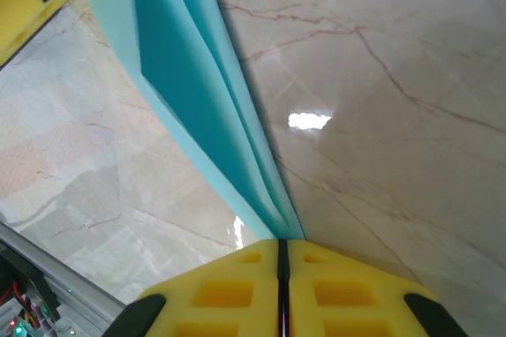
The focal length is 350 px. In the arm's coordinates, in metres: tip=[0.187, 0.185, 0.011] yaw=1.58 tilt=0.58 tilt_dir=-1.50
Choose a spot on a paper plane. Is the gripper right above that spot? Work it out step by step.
Paper plane: pixel (190, 90)
Spot straight below the gripper: (292, 246)
Offset right in the image ≈ -0.028 m
Offset up in the image ≈ 0.042 m
Image right, in the arm's axes = (cos(yaw), sin(yaw)) = (cos(1.58), sin(1.58)) = (-0.009, 1.000)
Image up, in the arm's axes = (-sin(yaw), cos(yaw)) = (-1.000, -0.009)
Move = offset right × image right + offset up × image up = -0.028 × (-0.009, 1.000) + 0.042 × (-1.000, -0.009) = (-0.042, -0.028) m
Goal = tip + move = (0.187, 0.185) + (-0.042, -0.028) = (0.145, 0.157) m
Length of the move = √((-0.042)² + (-0.028)²) = 0.050 m
Lined up (within 0.02 m)? 0.050 ≥ 0.02, so no
